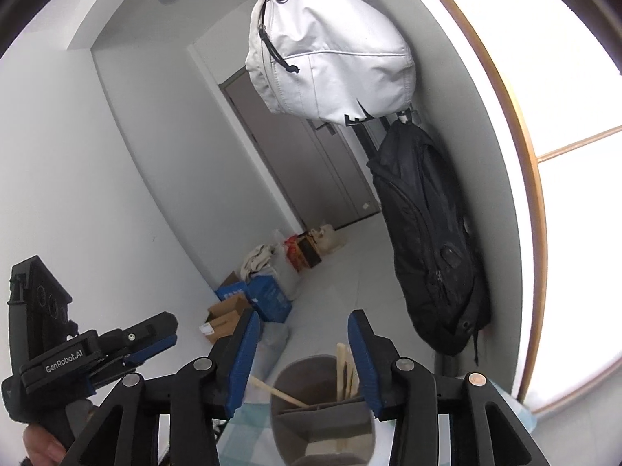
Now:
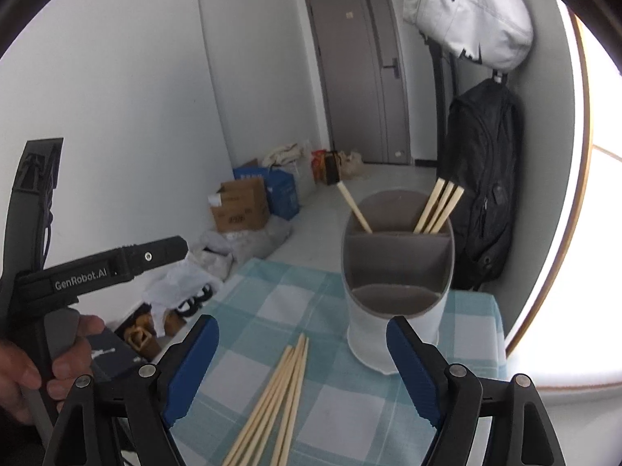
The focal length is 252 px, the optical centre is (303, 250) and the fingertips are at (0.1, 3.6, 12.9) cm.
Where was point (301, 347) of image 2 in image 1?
out of view
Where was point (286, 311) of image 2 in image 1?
[274, 453]
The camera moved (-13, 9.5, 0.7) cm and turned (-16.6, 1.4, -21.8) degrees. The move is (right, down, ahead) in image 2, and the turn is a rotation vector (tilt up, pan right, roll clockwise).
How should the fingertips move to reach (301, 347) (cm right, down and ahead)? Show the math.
Same point in image 1: out of view, so can't triangulate
Estimated depth: about 30.5 cm
Right of the camera: about -0.3 cm
Down from the camera: about 12.4 cm
From the fingertips = (right, down, depth) - fingertips = (-0.3, 12.4, 30.5) - (0.1, 3.6, 12.9) = (-0.4, 8.8, 17.6) cm
Would the fingertips close on that exact spot? no
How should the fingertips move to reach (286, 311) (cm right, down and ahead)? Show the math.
Same point in image 1: (274, 453)
Lens distortion: too large to triangulate
Estimated depth: about 36.8 cm
Right of the camera = (x - centre x) * depth / focal length = (286 - 303) * 36.8 / 252 = -2.5 cm
Down from the camera = (y - centre y) * depth / focal length = (311 - 250) * 36.8 / 252 = 8.9 cm
From the fingertips = (right, down, depth) - fingertips = (-2.5, 8.9, 36.8) - (0.1, 3.6, 12.9) = (-2.6, 5.3, 23.9) cm
Would the fingertips close on that exact spot? no
